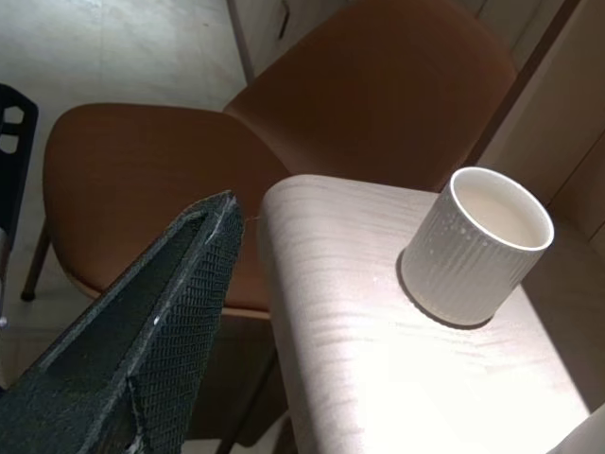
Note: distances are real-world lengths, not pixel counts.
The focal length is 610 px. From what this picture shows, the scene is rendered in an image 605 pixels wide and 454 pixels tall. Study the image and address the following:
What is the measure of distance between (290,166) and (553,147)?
20.81 inches

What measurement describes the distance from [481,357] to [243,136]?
0.730 metres

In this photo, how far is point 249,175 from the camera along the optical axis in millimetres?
1040

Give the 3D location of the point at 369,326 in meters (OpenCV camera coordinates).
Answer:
(0.054, 0.078, 0.475)

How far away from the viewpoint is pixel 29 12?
7.469ft

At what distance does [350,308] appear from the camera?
48.3cm

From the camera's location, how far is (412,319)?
0.492m

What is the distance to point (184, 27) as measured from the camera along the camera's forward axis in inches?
101.17

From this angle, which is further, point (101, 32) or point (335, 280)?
point (101, 32)

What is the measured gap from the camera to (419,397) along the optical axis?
0.437 metres

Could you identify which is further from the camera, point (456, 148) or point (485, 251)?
point (456, 148)

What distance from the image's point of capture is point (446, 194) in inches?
18.16

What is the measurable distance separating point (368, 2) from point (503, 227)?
659 mm

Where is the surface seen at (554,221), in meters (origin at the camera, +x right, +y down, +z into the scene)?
(0.306, -0.007, 0.695)

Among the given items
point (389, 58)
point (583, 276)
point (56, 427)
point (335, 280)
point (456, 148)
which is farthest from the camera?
point (389, 58)

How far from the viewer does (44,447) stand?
2.94 inches

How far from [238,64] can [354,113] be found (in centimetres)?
154.5

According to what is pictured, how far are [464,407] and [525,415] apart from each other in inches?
2.28

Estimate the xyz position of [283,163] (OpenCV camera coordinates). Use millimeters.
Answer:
(-25, -110, 1081)

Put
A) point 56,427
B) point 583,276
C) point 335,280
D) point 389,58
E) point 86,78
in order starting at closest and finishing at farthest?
point 56,427
point 335,280
point 583,276
point 389,58
point 86,78

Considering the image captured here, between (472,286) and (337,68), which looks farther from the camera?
(337,68)

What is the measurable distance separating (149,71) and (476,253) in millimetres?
1975

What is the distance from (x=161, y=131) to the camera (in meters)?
1.083
